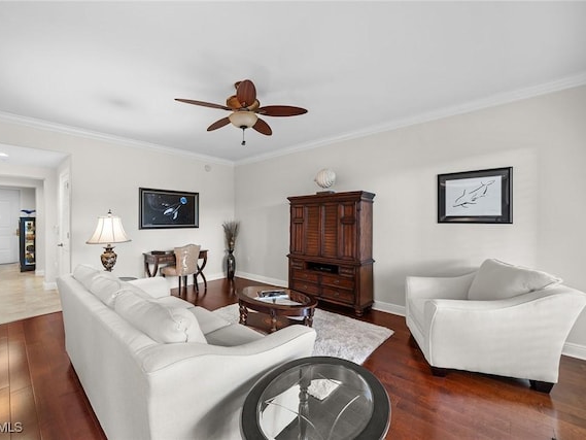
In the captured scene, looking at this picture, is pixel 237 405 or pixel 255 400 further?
pixel 237 405

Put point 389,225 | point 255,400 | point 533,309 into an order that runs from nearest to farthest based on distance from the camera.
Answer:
point 255,400
point 533,309
point 389,225

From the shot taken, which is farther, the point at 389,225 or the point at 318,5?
the point at 389,225

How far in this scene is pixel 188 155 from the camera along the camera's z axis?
497 centimetres

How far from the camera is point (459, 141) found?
3.18 m

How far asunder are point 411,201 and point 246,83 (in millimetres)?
2536

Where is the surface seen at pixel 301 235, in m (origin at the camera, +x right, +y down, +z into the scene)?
(0.12, 0.24, 4.08)

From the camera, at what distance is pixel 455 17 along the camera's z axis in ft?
5.88

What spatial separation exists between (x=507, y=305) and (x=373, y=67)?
2.18 m

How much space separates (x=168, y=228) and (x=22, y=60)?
9.88 ft

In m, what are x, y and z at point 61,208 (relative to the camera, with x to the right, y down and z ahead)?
(-4.18, -0.20, 4.56)

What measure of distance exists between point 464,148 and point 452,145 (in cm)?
14

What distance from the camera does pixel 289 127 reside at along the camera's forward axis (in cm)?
376

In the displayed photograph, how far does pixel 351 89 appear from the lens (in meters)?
2.72

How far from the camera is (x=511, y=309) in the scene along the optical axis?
2007 mm

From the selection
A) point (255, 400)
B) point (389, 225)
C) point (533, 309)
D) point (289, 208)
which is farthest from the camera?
point (289, 208)

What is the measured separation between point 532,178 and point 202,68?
337cm

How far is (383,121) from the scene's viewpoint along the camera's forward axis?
3.60 meters

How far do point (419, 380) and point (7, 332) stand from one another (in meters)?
4.20

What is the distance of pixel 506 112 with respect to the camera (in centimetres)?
292

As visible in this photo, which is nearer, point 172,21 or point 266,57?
point 172,21

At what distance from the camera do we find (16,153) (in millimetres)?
3589

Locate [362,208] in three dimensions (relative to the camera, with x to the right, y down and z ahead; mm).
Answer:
(909, -150, 3565)
